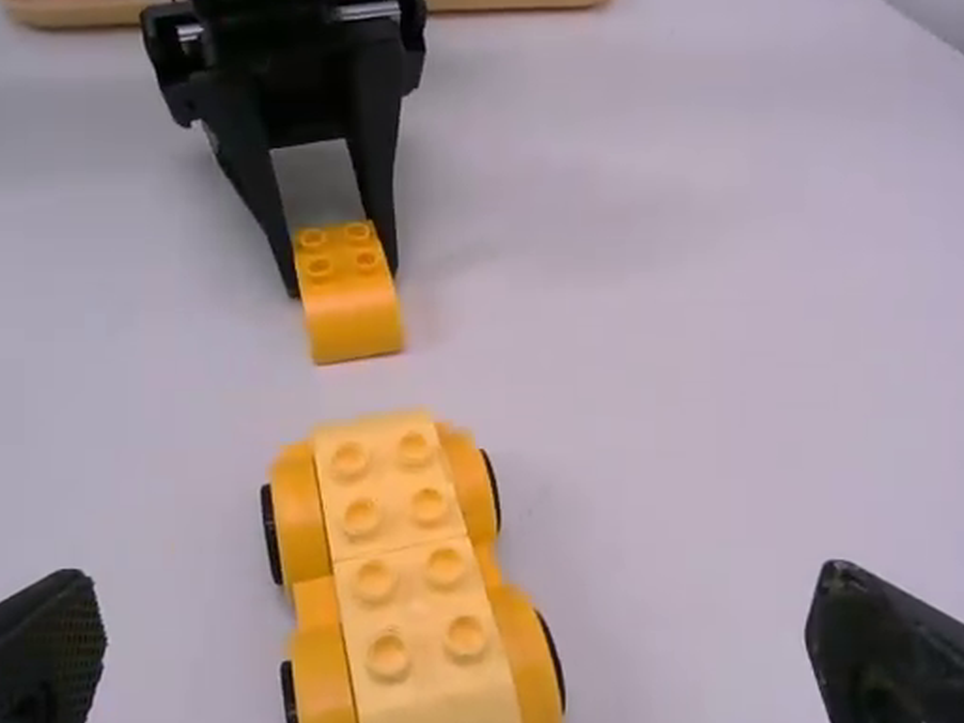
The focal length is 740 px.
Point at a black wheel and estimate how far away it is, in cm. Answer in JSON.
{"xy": [267, 496], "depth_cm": 19.4}
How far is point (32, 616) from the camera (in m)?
0.081
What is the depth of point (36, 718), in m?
0.083
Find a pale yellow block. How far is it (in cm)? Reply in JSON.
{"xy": [431, 675], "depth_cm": 14.9}
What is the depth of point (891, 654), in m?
0.077
